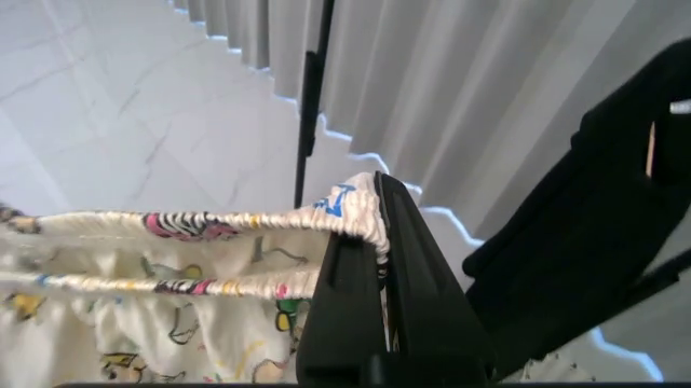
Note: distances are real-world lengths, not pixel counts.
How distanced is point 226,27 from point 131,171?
1.09 m

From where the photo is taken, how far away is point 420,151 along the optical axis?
1.43m

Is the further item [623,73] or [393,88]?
[393,88]

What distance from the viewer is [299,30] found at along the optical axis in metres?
1.62

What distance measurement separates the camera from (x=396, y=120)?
4.797 ft

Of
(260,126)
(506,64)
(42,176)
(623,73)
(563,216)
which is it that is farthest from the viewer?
(260,126)

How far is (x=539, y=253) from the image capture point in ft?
1.81

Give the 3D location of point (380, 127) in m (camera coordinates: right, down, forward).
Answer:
(0.173, -0.289, 1.537)

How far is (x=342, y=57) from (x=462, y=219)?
2.796 ft

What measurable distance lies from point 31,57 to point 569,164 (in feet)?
7.51

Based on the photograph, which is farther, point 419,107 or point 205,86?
point 205,86

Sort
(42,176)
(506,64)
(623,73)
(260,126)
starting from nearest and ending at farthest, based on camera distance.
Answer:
1. (623,73)
2. (506,64)
3. (42,176)
4. (260,126)

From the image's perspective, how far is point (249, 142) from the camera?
1579 millimetres

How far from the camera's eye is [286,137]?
1.63 meters

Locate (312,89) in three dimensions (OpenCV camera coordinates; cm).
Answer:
(-6.6, -23.7, 79.9)

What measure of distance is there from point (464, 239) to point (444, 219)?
0.12 meters

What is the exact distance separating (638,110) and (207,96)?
1716mm

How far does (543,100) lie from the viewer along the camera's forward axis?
1.02 m

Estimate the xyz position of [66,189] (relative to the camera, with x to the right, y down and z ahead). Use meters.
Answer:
(-1.009, -0.015, 1.264)

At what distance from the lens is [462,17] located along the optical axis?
42.20 inches

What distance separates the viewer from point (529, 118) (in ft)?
3.55

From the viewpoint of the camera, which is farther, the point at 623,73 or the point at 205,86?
the point at 205,86

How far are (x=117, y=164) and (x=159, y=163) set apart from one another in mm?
154
